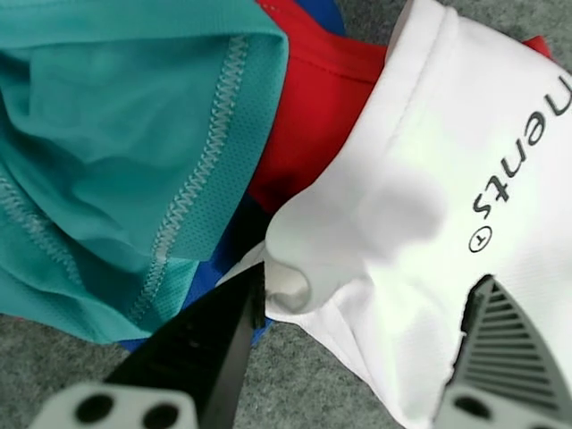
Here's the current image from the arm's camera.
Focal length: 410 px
How far does the camera sit from the red shirt at pixel (312,116)?
Answer:
4.7 in
how far away is the point at (203,41) from the teal shirt at pixel (97,152)
Answer:
1.9 in
So which is further, the point at (542,371) or the point at (203,41)?
Answer:
The point at (203,41)
Quick one: depth of the teal shirt at pixel (97,152)?
Answer:
4.9 in
From the red shirt at pixel (312,116), how far is the point at (542,96)?
Answer:
3.3 in
